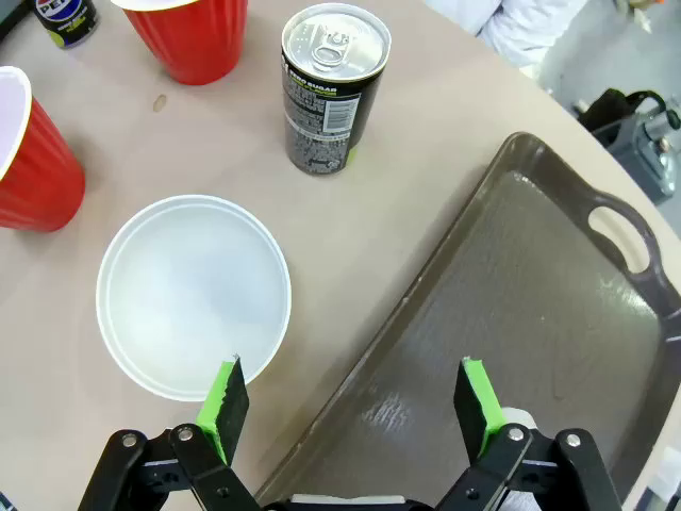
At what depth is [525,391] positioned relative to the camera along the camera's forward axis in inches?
10.09

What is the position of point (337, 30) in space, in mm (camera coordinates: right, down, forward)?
(-4, -112, 162)

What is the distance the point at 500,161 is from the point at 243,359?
9.00 inches

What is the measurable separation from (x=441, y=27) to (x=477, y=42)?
0.122 feet

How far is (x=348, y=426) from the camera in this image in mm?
238

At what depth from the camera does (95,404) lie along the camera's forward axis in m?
0.22

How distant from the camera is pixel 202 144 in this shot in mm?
261

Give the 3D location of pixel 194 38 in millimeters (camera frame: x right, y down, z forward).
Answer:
(-95, -141, 201)

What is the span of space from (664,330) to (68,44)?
634mm

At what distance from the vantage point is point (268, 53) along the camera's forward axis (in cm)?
27.9

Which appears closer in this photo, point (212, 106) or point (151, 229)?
point (151, 229)

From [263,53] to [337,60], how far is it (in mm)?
157

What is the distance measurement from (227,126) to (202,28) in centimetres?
8.2

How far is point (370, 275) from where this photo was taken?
26.0 centimetres

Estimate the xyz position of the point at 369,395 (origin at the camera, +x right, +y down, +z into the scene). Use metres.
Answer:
(0.016, 0.087, 0.244)

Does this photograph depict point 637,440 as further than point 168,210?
Yes

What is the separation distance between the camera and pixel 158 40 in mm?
195

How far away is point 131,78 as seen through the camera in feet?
0.86

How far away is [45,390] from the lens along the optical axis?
0.22m

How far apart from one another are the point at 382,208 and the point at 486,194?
8.4cm
